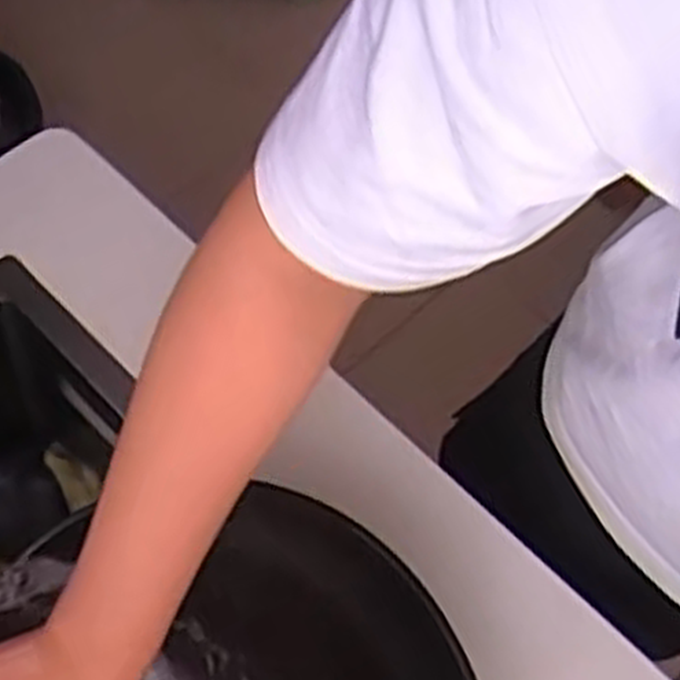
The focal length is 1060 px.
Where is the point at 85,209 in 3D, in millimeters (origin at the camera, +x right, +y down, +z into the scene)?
(-175, -90, 718)

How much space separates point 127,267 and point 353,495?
241 mm

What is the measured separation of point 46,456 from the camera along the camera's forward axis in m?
0.817

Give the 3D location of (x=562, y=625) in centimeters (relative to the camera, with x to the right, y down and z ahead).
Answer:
(12.7, 16.5, 61.8)

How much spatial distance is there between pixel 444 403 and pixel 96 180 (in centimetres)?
31.6

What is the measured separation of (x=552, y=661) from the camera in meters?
0.620

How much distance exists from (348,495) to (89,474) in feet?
0.843

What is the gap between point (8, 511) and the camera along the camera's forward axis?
2.564 feet

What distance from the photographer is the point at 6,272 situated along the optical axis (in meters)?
0.682

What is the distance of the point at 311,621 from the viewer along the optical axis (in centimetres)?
61.1

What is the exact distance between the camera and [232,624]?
23.97 inches

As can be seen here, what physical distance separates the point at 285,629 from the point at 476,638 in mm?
118

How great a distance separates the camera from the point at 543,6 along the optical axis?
0.917ft

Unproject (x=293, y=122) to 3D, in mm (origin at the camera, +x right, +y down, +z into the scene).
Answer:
(-18, -81, 393)

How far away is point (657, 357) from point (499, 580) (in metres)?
0.204

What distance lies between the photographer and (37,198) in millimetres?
710

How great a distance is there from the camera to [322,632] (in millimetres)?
609

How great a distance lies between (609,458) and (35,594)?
1.068 ft
